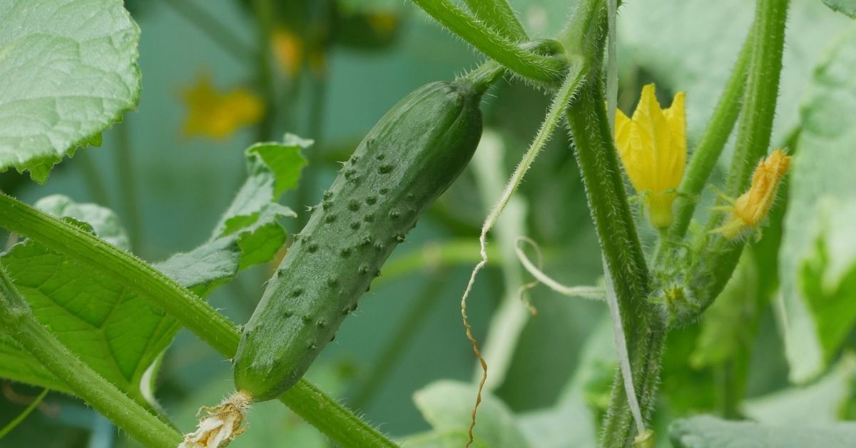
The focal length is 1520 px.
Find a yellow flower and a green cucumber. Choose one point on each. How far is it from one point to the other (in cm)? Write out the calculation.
Yellow flower: pixel (653, 153), depth ≈ 40.2 cm
Green cucumber: pixel (358, 230), depth ≈ 38.0 cm
Difference across the image ≈ 7.9 cm
Depth difference = 40.2 - 38.0 = 2.2 cm
Straight-line distance = √(difference across the image² + depth difference²) = √(7.9² + 2.2²) = 8.2 cm
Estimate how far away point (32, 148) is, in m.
0.330
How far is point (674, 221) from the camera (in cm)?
41.4
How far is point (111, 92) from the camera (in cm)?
34.1
